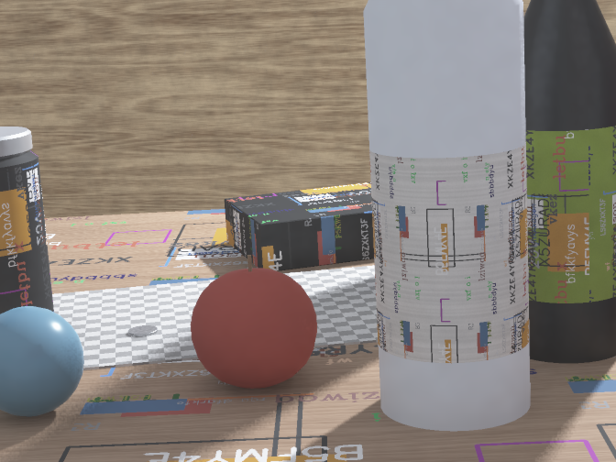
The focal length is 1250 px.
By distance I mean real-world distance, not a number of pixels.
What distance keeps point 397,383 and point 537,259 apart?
0.470 feet

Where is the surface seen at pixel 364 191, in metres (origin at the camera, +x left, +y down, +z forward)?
(-0.053, -0.038, 1.187)

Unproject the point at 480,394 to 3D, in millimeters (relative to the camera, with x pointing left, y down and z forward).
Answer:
(-96, 91, 699)

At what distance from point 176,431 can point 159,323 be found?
0.22 m

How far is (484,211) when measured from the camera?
677mm

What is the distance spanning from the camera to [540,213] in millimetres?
789

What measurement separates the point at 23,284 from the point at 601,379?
398mm

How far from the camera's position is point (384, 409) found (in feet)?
2.41

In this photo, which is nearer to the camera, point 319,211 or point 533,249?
point 533,249

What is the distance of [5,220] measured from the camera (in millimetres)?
860

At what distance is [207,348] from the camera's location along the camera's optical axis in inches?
30.07

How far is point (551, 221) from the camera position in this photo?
2.582 ft

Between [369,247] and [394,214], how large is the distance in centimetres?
41.0

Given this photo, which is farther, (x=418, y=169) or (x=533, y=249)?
(x=533, y=249)

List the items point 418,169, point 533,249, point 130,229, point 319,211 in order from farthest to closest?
1. point 130,229
2. point 319,211
3. point 533,249
4. point 418,169

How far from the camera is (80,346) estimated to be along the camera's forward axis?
2.485 ft

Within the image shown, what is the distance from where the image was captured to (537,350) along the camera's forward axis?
0.81 m
